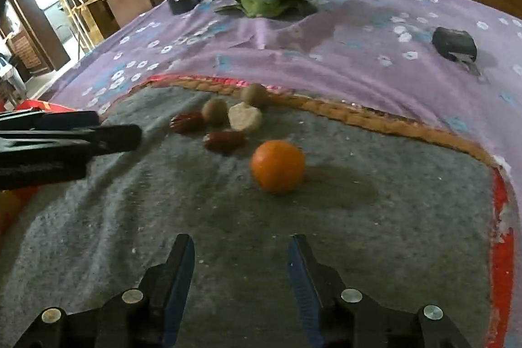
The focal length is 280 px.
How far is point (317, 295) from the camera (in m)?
0.077
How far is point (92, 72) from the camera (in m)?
0.438
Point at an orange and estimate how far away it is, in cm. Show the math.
Location: (278, 161)
Endpoints: (251, 167), (305, 167)
Span in the image = 305 − 251 = 54 px
Physical span ≈ 3.3 cm
Depth = focal length × physical span / span in the image = 280 × 3.3 / 54 = 17.1 cm
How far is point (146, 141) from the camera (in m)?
0.247
